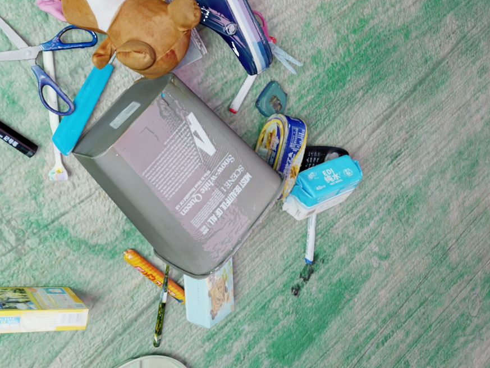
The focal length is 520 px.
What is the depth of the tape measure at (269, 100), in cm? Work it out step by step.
Edge pixels: (270, 81), (270, 116)
Physical span across the view ≈ 6.1 cm
Apparent span = 116 − 81 = 35 px
Depth = focal length × physical span / apparent span = 520 × 6.1 / 35 = 90.6 cm
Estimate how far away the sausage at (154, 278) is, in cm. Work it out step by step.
Edge pixels: (124, 251), (185, 298)
Physical span across the view ≈ 12.4 cm
Apparent span = √((185 − 124)² + (298 − 251)²) = 77 px
Depth = focal length × physical span / apparent span = 520 × 12.4 / 77 = 83.7 cm
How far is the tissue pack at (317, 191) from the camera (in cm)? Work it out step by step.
Edge pixels: (282, 205), (361, 171)
Physical span across the view ≈ 15.5 cm
Apparent span = √((361 − 282)² + (205 − 171)²) = 86 px
Depth = focal length × physical span / apparent span = 520 × 15.5 / 86 = 93.7 cm
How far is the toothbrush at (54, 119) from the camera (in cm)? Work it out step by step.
Edge pixels: (51, 51), (58, 181)
Physical span across the view ≈ 17.7 cm
Apparent span = √((58 − 51)² + (181 − 51)²) = 130 px
Depth = focal length × physical span / apparent span = 520 × 17.7 / 130 = 70.8 cm
